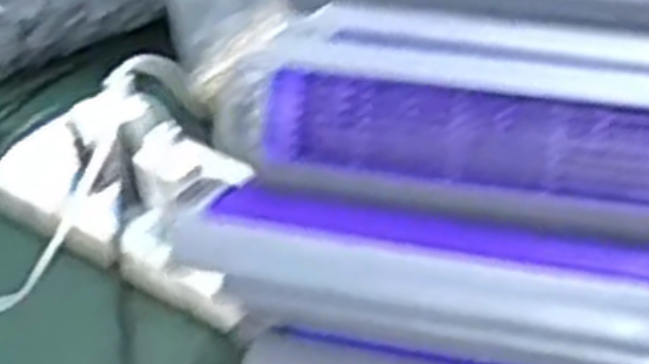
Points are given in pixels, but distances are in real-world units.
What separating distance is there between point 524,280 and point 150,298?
0.270 metres

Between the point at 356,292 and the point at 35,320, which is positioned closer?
the point at 356,292

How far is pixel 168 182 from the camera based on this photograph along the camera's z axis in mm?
700

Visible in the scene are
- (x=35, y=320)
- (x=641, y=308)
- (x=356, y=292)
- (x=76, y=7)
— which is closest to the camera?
(x=641, y=308)

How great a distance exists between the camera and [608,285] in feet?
1.734

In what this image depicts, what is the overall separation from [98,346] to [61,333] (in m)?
0.023

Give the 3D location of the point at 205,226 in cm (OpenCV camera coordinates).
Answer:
(-6.1, 2.3, 59.5)

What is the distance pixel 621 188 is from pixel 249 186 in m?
0.189

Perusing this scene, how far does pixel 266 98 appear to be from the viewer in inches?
23.53

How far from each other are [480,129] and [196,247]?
0.520 ft

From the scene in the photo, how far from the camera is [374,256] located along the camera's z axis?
1.886 feet

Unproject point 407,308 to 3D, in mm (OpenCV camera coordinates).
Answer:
(42, 65, 579)

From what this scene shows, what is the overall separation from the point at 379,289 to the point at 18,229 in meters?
0.316

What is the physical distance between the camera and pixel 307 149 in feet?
1.942

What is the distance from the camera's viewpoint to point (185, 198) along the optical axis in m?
0.621

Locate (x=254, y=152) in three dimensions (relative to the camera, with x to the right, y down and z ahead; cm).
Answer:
(-3.6, -1.5, 59.6)

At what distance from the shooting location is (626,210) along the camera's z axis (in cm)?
54.2

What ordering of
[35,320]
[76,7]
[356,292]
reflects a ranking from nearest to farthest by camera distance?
[356,292] → [35,320] → [76,7]

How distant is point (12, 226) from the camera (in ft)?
2.604

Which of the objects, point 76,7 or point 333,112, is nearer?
point 333,112

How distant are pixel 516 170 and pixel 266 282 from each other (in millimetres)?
143

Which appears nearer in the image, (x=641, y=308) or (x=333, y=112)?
(x=641, y=308)

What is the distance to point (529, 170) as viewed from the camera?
557mm
